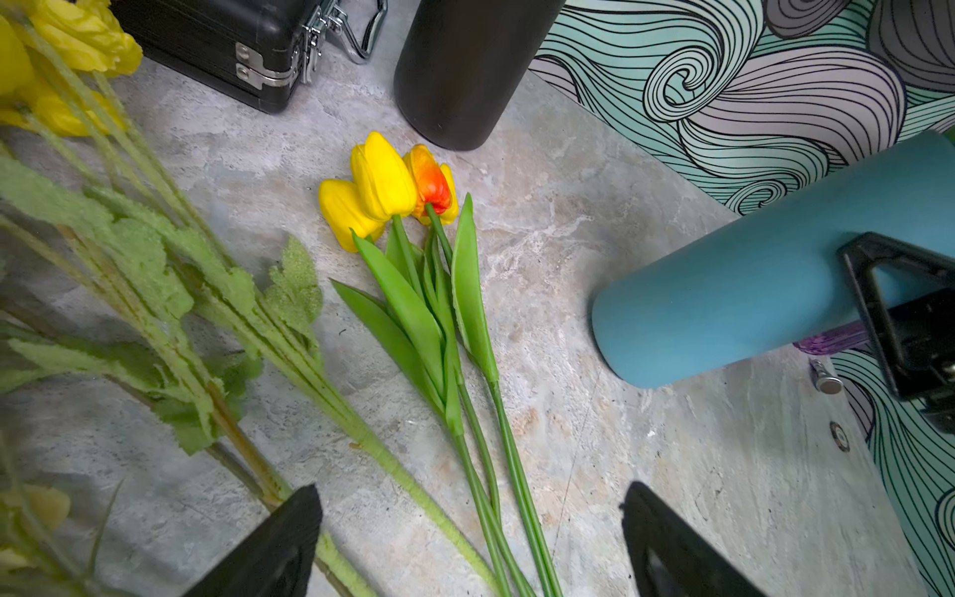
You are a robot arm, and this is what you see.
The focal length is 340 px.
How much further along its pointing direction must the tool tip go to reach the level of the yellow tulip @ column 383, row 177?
14.0 cm
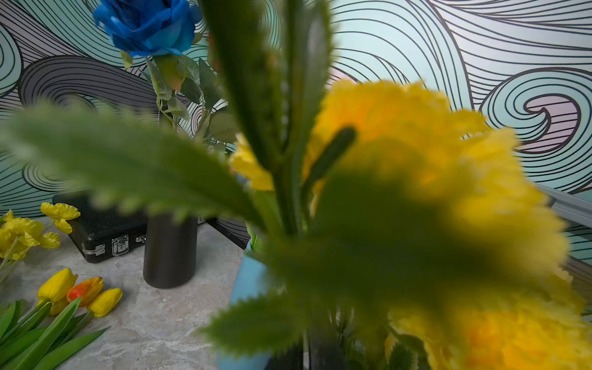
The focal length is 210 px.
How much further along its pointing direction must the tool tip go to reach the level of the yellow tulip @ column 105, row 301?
16.8 cm
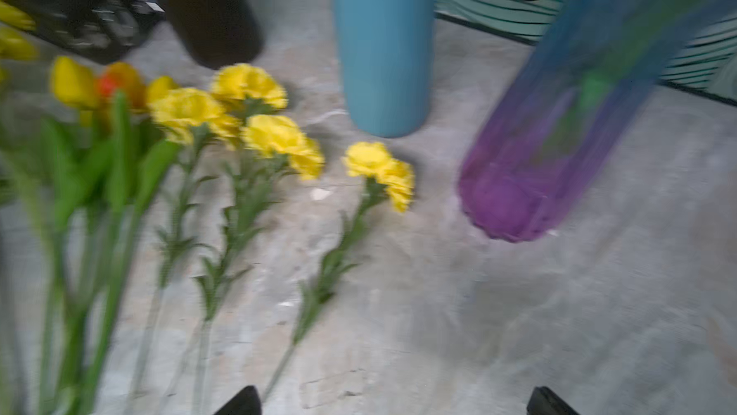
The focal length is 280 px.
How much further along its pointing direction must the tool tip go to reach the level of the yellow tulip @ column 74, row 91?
25.1 cm
